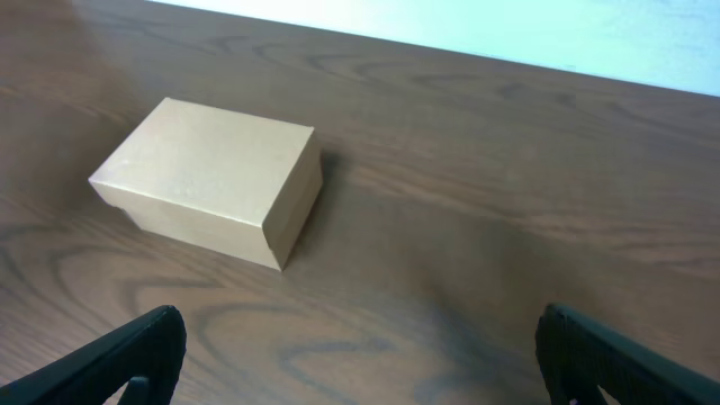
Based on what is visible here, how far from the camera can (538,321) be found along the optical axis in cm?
37.0

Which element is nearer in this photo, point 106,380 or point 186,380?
point 106,380

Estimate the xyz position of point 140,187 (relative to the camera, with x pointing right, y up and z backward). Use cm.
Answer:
(-21.0, 1.3, -35.1)

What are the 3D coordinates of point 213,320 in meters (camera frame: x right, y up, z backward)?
(-0.150, -0.125, -0.380)

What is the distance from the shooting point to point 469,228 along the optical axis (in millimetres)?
436

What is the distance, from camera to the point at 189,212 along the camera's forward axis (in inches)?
13.69

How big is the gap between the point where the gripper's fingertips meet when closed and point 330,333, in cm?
29.4

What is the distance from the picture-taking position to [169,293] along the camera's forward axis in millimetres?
399

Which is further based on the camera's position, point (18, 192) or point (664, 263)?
point (18, 192)

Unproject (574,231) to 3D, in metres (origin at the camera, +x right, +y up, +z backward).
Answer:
(0.258, -0.036, -0.430)

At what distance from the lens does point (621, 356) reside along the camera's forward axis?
6.8cm

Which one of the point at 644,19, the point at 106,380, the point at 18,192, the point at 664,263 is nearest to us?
the point at 106,380

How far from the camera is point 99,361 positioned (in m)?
0.067

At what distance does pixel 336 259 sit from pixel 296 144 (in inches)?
5.40

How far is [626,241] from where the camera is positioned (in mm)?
419

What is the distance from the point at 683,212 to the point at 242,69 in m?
0.675

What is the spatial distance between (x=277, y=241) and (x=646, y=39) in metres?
0.618

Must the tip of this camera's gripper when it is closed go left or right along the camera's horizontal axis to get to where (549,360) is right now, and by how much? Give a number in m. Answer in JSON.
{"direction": "right", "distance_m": 0.048}

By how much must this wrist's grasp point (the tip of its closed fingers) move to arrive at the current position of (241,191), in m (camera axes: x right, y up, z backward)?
(-0.109, 0.044, -0.251)

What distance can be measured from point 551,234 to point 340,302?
10.23 inches

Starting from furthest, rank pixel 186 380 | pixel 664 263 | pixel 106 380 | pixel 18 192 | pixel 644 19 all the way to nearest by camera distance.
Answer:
pixel 644 19
pixel 18 192
pixel 664 263
pixel 186 380
pixel 106 380

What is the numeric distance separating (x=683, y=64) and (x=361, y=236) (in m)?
0.568

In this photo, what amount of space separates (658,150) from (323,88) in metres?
0.496

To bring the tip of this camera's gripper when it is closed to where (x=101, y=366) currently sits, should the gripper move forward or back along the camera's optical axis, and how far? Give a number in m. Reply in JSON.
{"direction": "back", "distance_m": 0.028}

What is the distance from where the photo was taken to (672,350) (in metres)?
0.349

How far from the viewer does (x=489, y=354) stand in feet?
1.157

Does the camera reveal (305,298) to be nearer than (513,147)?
Yes
